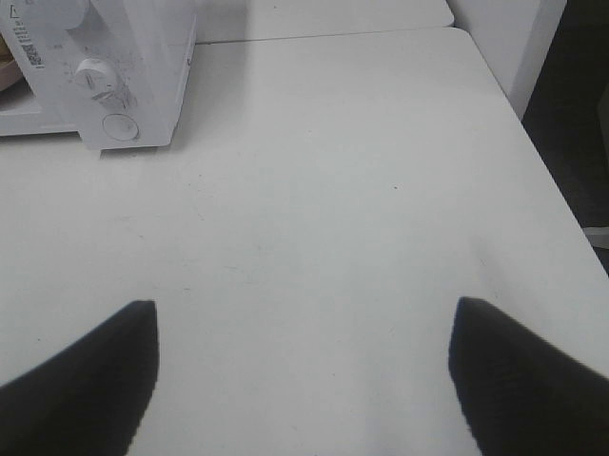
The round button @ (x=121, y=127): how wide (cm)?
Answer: 3.5
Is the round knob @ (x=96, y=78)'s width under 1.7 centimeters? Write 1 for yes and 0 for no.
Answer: 0
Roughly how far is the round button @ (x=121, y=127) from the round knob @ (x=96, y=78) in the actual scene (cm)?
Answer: 7.2
